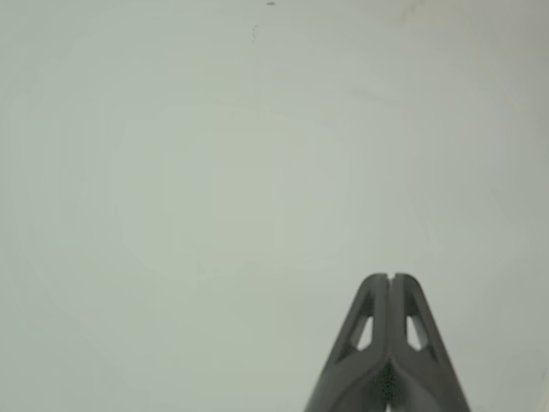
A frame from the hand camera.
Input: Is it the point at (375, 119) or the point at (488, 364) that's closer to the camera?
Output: the point at (375, 119)
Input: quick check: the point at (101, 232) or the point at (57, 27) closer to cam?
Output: the point at (57, 27)
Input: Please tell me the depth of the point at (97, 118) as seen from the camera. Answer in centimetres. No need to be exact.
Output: around 68 centimeters
